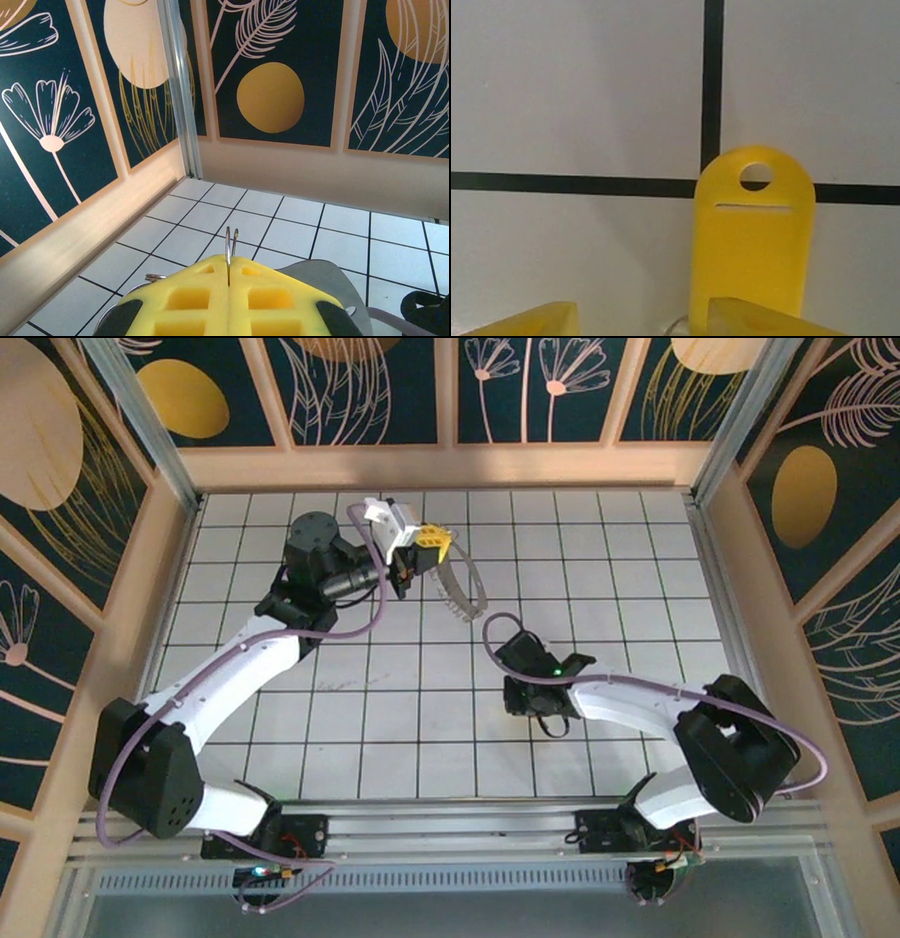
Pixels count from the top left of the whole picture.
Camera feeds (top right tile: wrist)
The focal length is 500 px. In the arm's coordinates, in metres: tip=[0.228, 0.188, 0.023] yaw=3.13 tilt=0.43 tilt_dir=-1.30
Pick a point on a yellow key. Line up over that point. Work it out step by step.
Yellow key: at (753, 231)
Where the gripper would land: (650, 297)
Gap right in the picture ≈ 0.021 m
Gap up in the picture ≈ 0.016 m
Picture right, in the arm's axes = (cos(yaw), sin(yaw)) = (cos(3.13), sin(3.13)) = (-1.000, 0.012)
Picture up, in the arm's axes = (-sin(yaw), cos(yaw)) = (-0.012, -1.000)
Move = gap right · picture right + gap up · picture up = 0.021 · (-1.000, 0.012) + 0.016 · (-0.012, -1.000) = (-0.021, -0.016) m
New position = tip + move = (0.228, 0.188) + (-0.021, -0.016) = (0.207, 0.172) m
Length of the move = √((-0.021)² + (-0.016)²) = 0.026 m
Lined up to begin with (within 0.02 m)? 0.026 ≥ 0.02, so no
